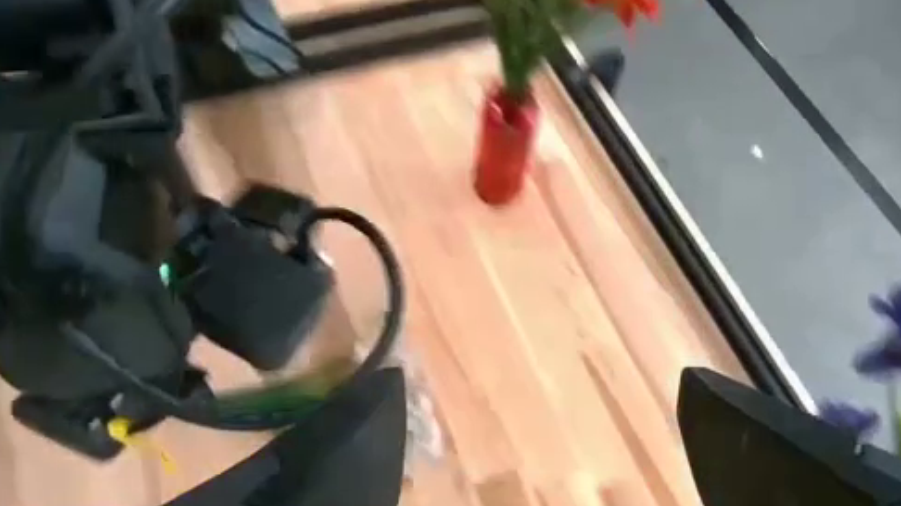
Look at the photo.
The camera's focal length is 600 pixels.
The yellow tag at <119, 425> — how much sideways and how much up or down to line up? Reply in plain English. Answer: Move the gripper 18.2 centimetres left and 9.6 centimetres down.
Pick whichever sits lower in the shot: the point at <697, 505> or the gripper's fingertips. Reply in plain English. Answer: The point at <697, 505> is lower in the shot.
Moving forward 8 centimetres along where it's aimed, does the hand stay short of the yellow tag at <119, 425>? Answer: yes
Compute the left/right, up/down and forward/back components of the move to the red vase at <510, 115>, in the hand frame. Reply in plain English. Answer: Travel 0.2 centimetres left, 1.4 centimetres up and 44.6 centimetres forward.
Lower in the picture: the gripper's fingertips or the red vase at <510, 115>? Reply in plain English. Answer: The gripper's fingertips are lower in the picture.
